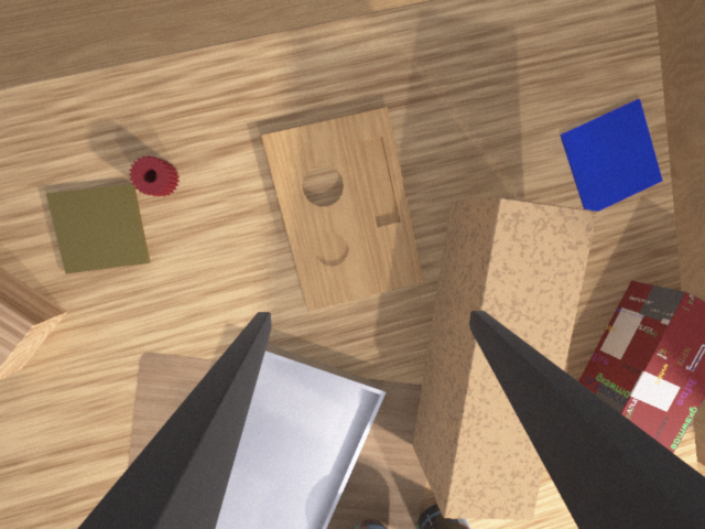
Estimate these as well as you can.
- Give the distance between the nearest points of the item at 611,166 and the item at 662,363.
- Roughly 8.3 centimeters.
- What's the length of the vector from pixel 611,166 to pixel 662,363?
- Roughly 18.6 centimeters.
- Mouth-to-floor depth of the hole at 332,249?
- Roughly 0.3 centimeters.
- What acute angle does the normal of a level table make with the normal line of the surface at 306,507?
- Roughly 0 deg.
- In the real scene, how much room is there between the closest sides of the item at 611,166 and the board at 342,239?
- Roughly 15.9 centimeters.
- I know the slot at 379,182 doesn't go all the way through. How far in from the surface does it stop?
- Roughly 0.6 centimeters.
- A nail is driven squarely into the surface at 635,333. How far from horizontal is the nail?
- Roughly 0 deg.
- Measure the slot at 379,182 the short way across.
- Roughly 2.2 centimeters.
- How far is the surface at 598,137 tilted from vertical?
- Roughly 90 deg.
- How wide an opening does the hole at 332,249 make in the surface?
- Roughly 3.0 centimeters.
